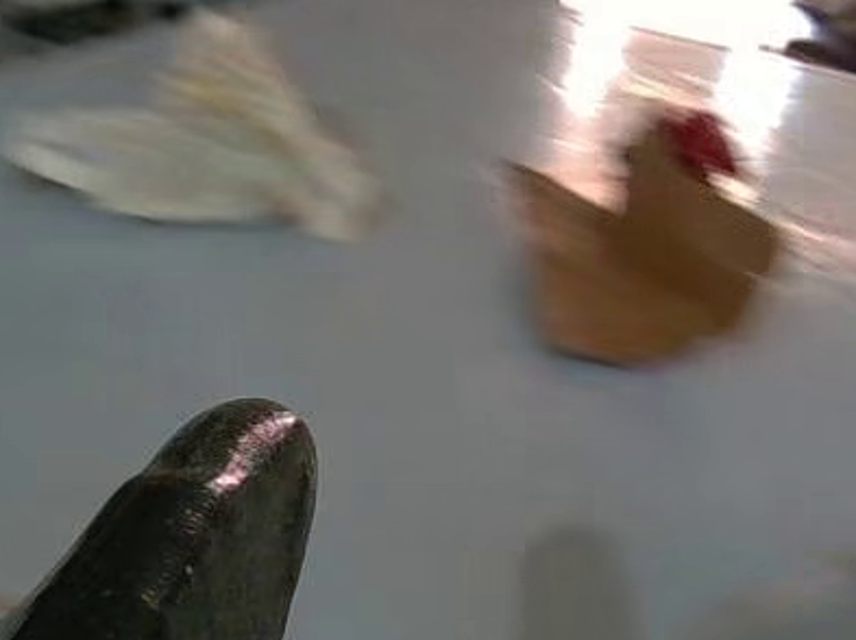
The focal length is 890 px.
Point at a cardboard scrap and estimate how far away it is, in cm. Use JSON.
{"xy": [647, 279], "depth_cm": 32.4}
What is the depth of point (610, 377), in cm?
27.7
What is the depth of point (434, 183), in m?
0.38
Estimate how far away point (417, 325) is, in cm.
28.0
